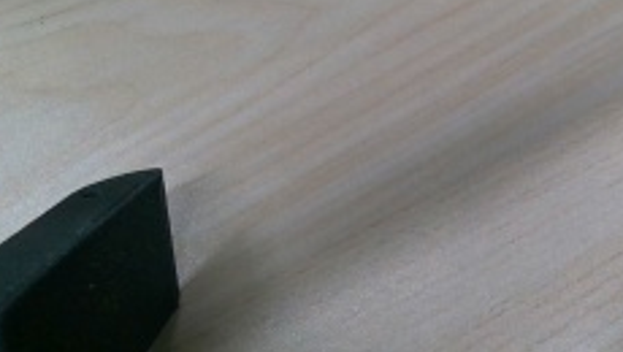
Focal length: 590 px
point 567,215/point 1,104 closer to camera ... point 567,215
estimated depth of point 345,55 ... 19.3 cm
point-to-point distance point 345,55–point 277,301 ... 8.2 cm
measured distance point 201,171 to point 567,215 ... 10.8 cm
